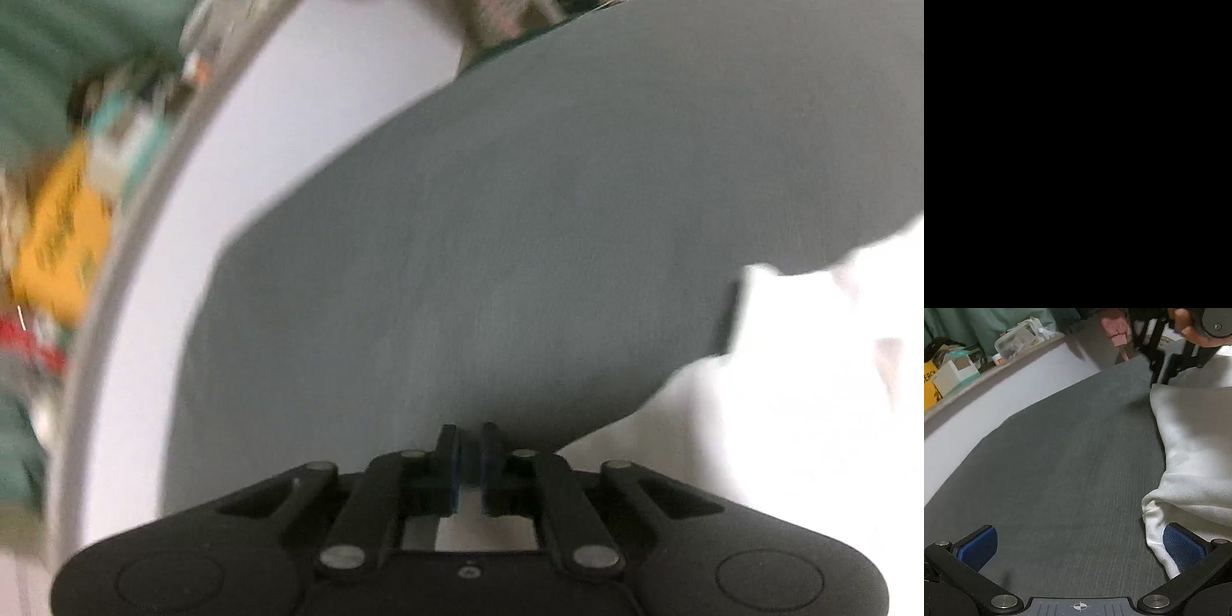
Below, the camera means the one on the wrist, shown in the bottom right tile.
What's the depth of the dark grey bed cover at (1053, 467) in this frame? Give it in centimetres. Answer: 30.2 cm
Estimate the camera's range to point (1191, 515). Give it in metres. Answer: 0.135 m
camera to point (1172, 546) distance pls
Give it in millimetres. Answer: 125 mm
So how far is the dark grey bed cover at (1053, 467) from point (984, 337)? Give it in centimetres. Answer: 122.4 cm
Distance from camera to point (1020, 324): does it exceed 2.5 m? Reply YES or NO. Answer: NO
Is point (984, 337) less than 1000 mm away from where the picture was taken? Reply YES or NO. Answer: NO
